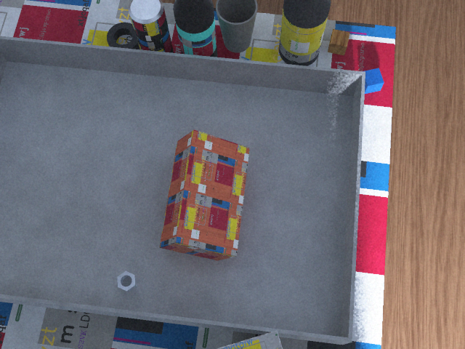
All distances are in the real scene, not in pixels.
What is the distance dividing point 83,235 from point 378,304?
45.2cm

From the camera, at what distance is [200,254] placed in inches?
31.83

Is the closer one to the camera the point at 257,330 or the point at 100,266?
the point at 257,330

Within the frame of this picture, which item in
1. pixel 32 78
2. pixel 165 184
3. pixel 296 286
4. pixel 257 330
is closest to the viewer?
pixel 257 330

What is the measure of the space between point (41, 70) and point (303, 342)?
61.3 cm

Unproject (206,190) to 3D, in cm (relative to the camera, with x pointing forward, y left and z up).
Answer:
(79.0, 3.6, -2.2)

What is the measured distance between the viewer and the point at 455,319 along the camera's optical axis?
55.78 inches

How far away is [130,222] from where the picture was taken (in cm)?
86.0

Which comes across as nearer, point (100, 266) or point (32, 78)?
point (100, 266)

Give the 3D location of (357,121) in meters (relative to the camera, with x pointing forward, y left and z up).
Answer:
(0.848, -0.190, 0.080)

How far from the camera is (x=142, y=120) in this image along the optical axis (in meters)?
0.92

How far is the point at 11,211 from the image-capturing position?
0.87 m

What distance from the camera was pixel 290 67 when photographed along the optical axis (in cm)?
86.3

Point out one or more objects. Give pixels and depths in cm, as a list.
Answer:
- block (338, 42): 92.9 cm

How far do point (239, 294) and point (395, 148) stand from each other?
35.85 inches

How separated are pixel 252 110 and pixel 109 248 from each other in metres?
0.32

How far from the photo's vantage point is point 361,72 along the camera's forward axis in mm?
858

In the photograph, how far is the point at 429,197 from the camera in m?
1.52
